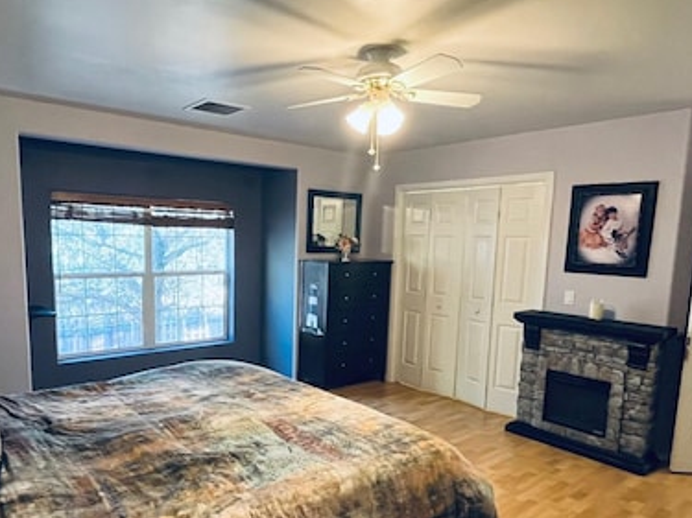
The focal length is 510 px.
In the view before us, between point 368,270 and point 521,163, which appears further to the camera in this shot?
point 368,270

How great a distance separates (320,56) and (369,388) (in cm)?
359

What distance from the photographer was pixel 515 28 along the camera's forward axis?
7.77 ft

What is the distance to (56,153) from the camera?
4.19 metres

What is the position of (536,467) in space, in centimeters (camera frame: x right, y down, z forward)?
(131, 147, 353)

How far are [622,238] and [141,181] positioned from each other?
13.3ft

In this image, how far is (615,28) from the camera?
7.73 ft

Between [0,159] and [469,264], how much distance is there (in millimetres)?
3913

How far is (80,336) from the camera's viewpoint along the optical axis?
4440 millimetres

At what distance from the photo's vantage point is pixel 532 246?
4488 mm

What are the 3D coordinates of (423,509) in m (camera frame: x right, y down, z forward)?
(0.30, 1.02, 1.98)

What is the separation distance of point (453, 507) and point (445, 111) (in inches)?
106

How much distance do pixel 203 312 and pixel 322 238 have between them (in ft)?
4.86

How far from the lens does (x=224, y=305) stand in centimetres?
544

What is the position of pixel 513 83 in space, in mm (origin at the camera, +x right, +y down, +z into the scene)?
(945, -985, 3158)

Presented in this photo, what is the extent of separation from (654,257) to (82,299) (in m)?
4.63

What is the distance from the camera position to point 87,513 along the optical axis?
1.50 metres

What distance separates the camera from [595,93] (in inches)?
131

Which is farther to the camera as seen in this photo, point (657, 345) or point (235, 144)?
point (235, 144)

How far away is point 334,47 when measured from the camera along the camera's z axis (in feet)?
8.39

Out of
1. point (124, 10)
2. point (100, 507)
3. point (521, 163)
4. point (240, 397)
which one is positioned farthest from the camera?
point (521, 163)

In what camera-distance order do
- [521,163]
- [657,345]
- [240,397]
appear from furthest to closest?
[521,163]
[657,345]
[240,397]
